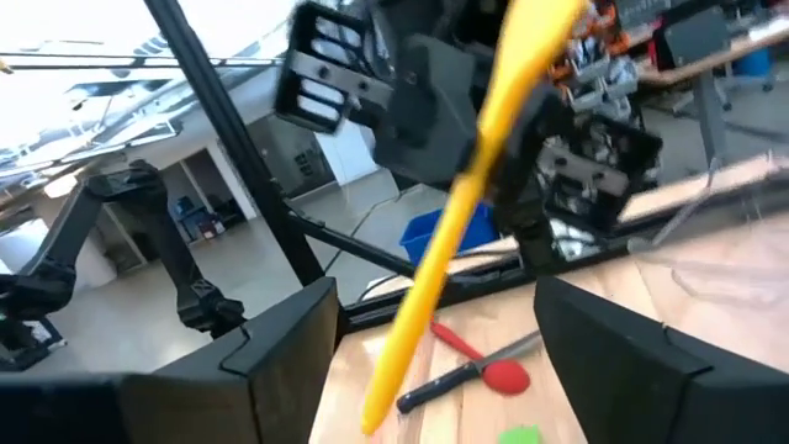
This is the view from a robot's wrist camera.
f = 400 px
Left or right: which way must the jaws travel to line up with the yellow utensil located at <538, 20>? right
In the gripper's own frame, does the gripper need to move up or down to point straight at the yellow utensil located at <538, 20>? up
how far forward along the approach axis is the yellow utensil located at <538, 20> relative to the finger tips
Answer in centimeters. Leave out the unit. 2.4
